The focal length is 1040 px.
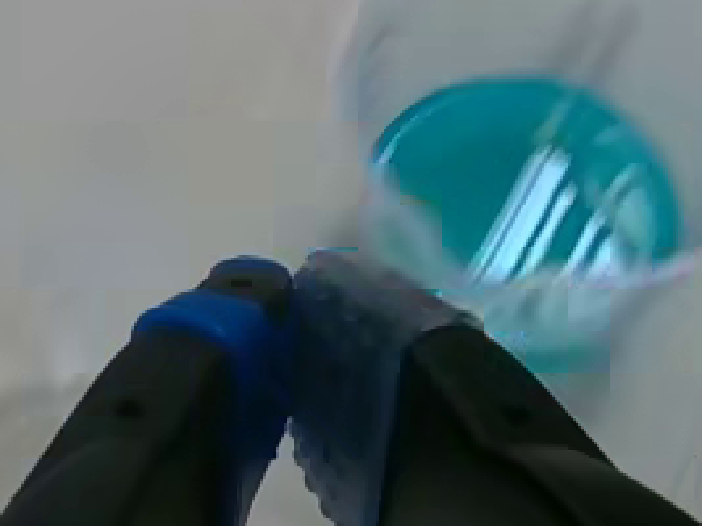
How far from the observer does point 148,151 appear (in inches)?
11.69

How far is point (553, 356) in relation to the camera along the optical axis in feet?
0.869

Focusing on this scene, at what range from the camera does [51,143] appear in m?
0.297

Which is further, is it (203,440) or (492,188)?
(492,188)

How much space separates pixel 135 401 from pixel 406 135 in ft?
0.619

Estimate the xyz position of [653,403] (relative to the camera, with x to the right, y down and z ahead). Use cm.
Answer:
(7.4, 3.5, 27.2)

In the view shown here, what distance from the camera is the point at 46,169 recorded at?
0.962ft

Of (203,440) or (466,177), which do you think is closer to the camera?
(203,440)

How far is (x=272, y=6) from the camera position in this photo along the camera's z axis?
31.8cm

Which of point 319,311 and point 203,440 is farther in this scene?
point 319,311

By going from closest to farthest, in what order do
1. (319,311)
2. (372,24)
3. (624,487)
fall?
(624,487), (319,311), (372,24)

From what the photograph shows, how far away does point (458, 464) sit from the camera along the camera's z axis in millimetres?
95

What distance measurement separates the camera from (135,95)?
0.304 meters

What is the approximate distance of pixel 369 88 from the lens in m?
0.253

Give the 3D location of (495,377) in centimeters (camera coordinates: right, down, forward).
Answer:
(1.4, 1.1, 10.3)

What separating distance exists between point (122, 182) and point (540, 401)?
21.3cm

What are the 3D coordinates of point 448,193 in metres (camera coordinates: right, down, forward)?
(0.024, -0.018, 0.274)

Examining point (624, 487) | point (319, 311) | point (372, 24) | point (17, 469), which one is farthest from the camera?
point (17, 469)

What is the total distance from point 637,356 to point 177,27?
16.2 cm

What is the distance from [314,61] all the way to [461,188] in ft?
0.219

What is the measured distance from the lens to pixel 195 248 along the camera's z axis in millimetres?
286

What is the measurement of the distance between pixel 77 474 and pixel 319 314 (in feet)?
0.153
